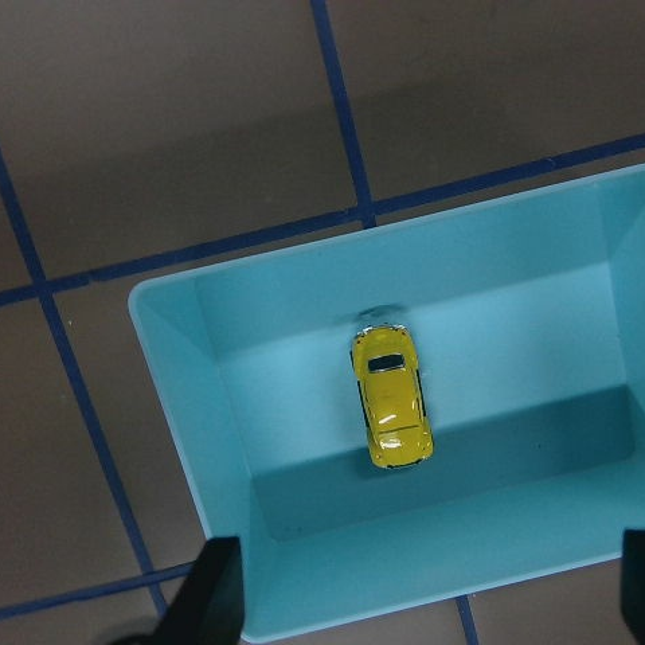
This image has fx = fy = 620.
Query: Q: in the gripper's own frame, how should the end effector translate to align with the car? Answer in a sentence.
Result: Move 0.5 in left and 0.4 in up to align with the car.
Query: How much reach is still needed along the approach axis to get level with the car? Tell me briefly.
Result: I'd say 10.8 in.
